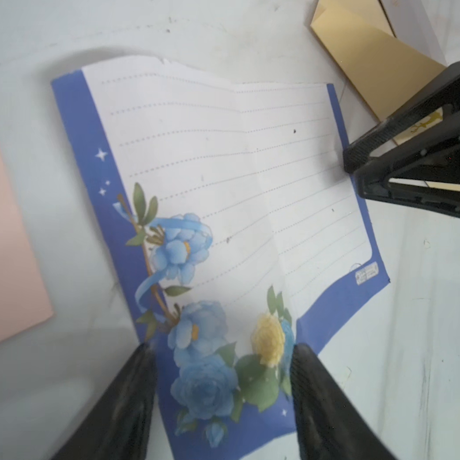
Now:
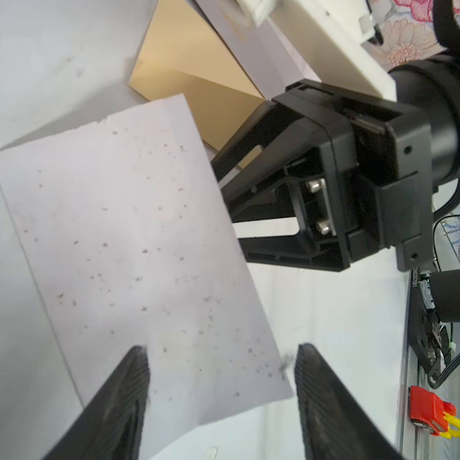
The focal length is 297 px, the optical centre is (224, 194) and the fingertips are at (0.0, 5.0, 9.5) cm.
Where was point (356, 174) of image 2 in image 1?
out of view
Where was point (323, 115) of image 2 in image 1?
out of view
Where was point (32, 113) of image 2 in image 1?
[246, 35]
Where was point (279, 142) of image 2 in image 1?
out of view
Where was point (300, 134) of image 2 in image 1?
out of view
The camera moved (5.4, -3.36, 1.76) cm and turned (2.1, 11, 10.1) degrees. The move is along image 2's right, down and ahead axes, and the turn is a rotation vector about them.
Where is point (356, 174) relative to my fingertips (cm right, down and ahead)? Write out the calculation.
In image 1: out of view, so can't triangulate
Depth by eye ≈ 11.2 cm
Right of the camera = (x - centre x) × depth / focal length = (356 - 224) × 11.2 / 297 = 5.0 cm
Down from the camera = (y - centre y) × depth / focal length = (174 - 194) × 11.2 / 297 = -0.8 cm
Offset = (right, down, depth) - fingertips = (5.0, -0.8, 11.2) - (0.0, 5.0, 9.5) = (5.0, -5.8, 1.7) cm
Between the fingers? no
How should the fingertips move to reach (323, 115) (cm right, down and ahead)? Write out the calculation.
In image 1: out of view, so can't triangulate
Depth by eye ≈ 12.1 cm
Right of the camera ≈ 4.0 cm
Down from the camera ≈ -3.0 cm
Offset = (right, down, depth) - fingertips = (4.0, -3.0, 12.1) - (0.0, 5.0, 9.5) = (4.0, -8.0, 2.6) cm
Between the fingers? no
